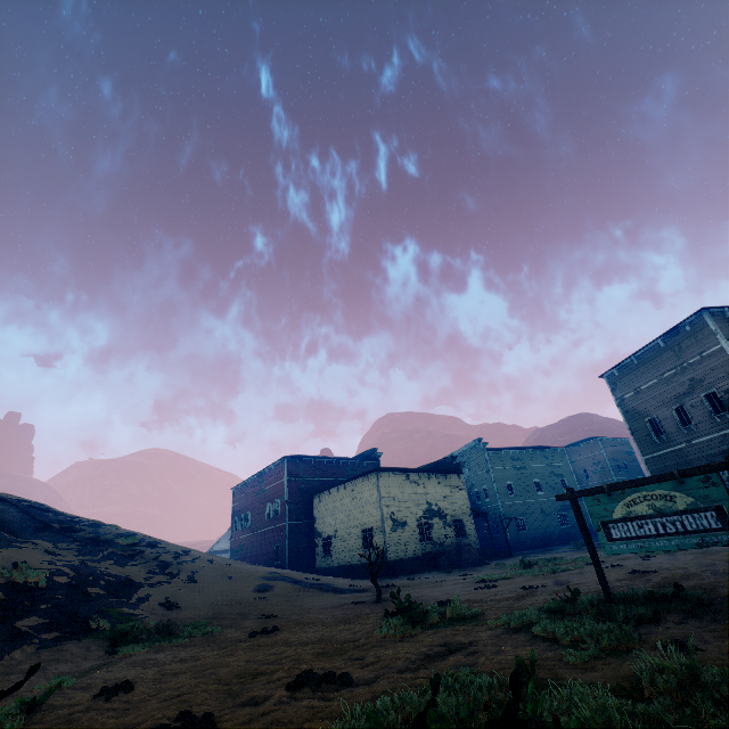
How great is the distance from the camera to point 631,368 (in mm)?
24391

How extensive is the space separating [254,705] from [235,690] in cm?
81

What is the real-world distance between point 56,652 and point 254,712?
825 cm

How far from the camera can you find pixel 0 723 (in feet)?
15.9

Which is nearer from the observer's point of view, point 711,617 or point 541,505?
point 711,617

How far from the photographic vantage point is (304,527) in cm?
3453

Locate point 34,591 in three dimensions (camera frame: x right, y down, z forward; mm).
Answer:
(-9803, 6756, 10836)

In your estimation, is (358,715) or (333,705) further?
(333,705)

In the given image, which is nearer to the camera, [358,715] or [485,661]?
[358,715]

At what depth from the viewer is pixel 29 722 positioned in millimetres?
4855

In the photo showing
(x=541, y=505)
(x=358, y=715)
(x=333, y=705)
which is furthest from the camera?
(x=541, y=505)

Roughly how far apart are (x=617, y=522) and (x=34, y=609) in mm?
15124

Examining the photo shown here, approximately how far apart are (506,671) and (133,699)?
5275 mm

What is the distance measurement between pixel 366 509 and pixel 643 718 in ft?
87.0

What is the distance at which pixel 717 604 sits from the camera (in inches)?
252

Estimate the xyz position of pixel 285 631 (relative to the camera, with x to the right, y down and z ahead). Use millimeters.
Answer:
(-1978, 6675, 9109)

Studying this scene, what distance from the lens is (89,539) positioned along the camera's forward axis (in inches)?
693

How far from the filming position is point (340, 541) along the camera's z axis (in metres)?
30.0

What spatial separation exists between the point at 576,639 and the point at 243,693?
4832 mm

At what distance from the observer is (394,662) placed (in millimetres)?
5469

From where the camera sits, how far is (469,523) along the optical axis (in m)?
31.3

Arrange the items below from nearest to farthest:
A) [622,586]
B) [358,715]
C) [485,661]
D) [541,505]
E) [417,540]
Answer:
[358,715] < [485,661] < [622,586] < [417,540] < [541,505]

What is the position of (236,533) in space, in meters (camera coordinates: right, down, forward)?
(-15.33, 20.23, 43.59)
